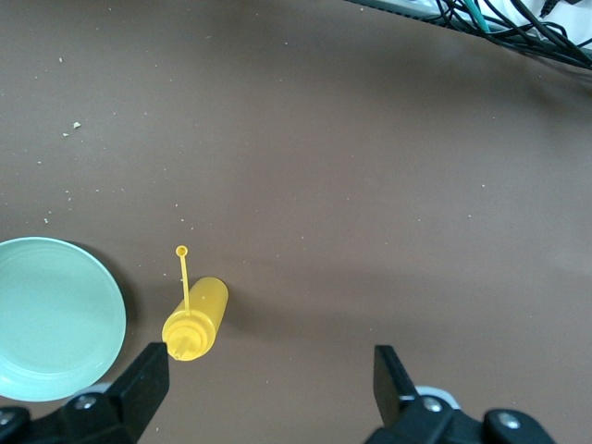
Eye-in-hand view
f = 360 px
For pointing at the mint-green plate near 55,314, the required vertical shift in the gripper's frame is down.
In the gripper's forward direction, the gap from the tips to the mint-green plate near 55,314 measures 27.0 cm.
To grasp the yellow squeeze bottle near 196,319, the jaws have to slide left.
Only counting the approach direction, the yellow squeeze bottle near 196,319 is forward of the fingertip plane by 15.3 cm.
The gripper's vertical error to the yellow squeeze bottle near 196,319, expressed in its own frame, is 4.4 cm down.
